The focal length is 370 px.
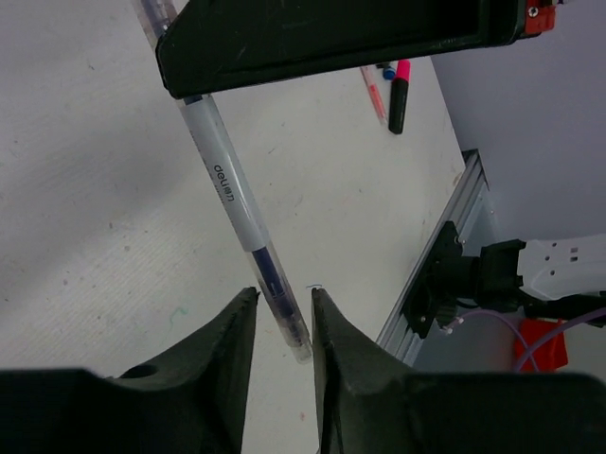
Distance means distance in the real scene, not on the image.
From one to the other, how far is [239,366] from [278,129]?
29.1 cm

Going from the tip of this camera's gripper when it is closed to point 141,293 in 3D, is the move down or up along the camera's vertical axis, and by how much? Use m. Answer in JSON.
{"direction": "down", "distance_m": 0.021}

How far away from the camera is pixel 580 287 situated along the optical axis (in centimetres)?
38.2

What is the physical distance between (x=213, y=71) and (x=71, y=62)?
197 millimetres

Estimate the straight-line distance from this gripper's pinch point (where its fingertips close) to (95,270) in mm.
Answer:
159

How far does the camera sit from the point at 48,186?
22.1 cm

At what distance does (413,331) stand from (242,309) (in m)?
0.467

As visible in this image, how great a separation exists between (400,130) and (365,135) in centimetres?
7.1

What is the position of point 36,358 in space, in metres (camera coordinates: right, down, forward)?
(-0.160, 0.076, 0.215)

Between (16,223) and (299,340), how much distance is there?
0.603 feet

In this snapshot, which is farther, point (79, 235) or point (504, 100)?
point (504, 100)

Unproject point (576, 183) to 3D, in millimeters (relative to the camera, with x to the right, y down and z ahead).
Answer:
(479, -84, 654)

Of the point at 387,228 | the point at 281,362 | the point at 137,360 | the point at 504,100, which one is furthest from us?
the point at 504,100

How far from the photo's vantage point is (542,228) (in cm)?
74.4

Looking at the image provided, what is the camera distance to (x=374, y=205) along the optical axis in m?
0.474

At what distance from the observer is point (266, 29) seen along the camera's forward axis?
0.093 metres

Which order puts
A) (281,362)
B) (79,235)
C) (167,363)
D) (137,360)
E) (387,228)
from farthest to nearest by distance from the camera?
1. (387,228)
2. (281,362)
3. (137,360)
4. (79,235)
5. (167,363)

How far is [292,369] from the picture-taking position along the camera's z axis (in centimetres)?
36.3

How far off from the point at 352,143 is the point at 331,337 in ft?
1.243

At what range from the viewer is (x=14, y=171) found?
210 millimetres

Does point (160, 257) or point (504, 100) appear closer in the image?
point (160, 257)

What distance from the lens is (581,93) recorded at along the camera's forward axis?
565 millimetres

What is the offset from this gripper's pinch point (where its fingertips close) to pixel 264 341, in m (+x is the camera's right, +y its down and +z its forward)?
(-0.033, 0.079, 0.191)

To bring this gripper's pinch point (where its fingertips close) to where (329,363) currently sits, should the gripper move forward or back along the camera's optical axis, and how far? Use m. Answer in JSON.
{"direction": "back", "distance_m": 0.070}

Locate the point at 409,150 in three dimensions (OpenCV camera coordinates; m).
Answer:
(0.149, -0.117, 0.545)

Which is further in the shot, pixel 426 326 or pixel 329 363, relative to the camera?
pixel 426 326

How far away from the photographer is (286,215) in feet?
1.188
